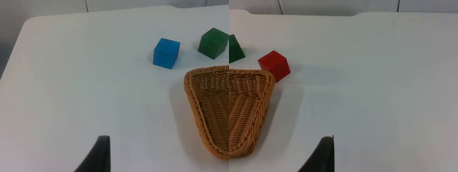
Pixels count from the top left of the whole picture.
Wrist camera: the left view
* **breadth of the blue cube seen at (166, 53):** 6.2 cm
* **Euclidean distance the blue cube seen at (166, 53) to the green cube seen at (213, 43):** 11.7 cm
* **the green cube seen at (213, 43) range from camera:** 53.0 cm
